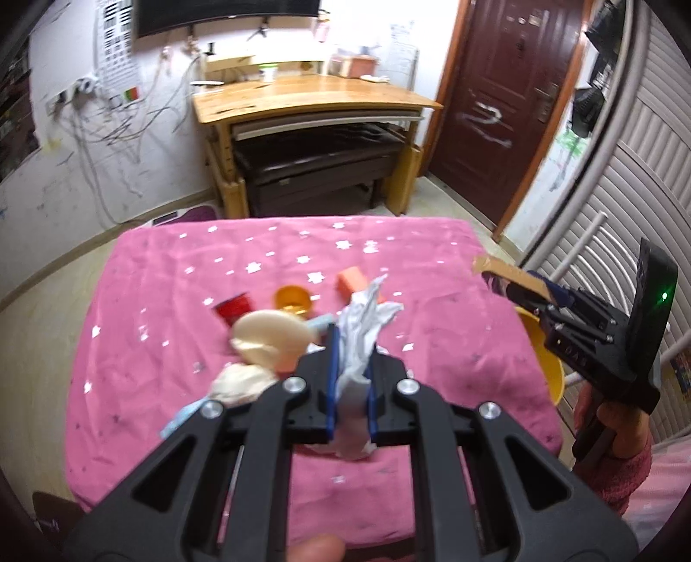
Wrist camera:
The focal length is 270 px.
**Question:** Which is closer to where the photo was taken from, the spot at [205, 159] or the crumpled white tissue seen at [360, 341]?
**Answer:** crumpled white tissue seen at [360, 341]

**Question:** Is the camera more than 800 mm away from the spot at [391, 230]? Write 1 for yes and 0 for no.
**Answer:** 0

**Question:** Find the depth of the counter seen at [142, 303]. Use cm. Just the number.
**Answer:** 24.6

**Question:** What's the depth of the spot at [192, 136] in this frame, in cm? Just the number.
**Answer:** 114.0

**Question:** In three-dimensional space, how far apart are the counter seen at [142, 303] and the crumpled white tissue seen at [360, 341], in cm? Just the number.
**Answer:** 29.0

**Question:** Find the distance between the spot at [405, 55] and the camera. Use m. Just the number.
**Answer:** 1.447

